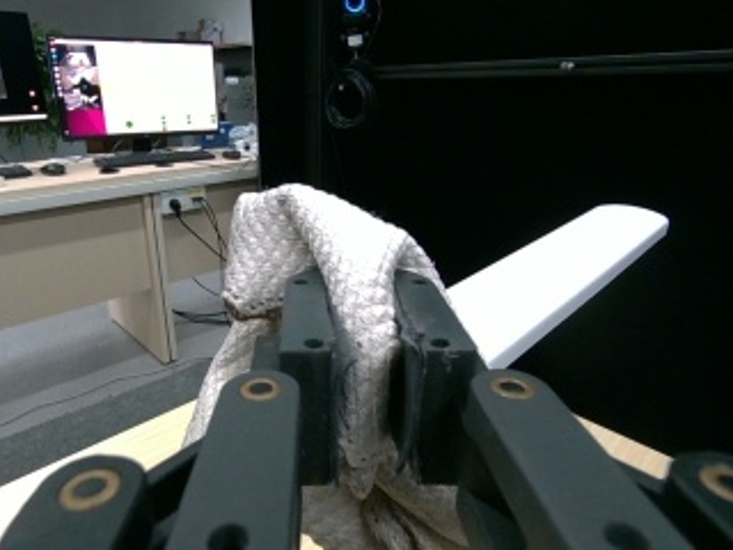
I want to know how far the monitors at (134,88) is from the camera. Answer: 191.8 cm
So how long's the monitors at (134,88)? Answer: 60.3 cm
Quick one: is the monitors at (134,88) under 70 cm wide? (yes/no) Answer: Yes
